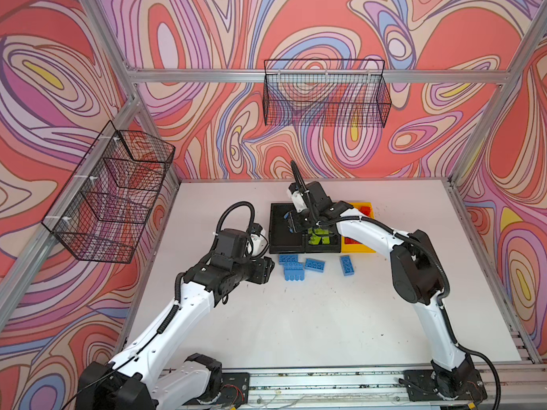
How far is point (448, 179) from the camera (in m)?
1.29
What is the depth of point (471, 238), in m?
1.08
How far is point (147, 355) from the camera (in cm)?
42.8
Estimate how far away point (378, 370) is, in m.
0.78
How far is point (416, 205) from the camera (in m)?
1.16
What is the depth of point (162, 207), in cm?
116.9
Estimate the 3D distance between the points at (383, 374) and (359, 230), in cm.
41.7
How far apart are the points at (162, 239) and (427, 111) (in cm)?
107.4
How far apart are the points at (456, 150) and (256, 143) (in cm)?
81.3
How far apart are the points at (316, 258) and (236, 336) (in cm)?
34.6
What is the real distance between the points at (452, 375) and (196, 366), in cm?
56.0
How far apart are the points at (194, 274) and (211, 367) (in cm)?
23.3
